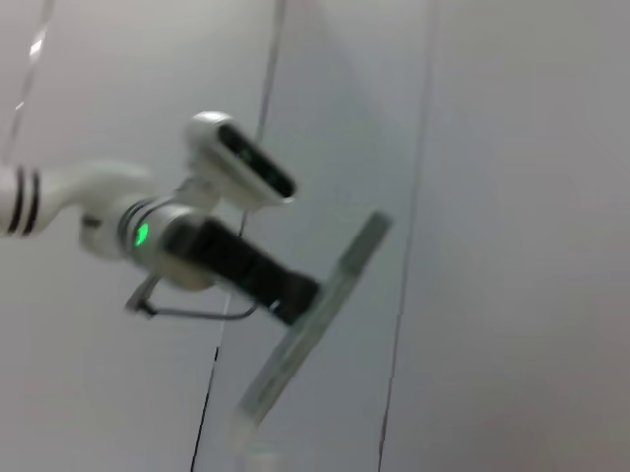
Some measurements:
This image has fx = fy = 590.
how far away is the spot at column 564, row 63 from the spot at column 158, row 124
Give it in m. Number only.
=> 0.645
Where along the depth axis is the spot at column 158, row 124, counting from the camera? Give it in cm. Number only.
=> 102.2
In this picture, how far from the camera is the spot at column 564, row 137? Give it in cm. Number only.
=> 68.1
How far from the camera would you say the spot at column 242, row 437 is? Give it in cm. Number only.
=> 95.0
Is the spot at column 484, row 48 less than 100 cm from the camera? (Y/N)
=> Y
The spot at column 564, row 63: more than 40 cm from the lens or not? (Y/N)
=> Y
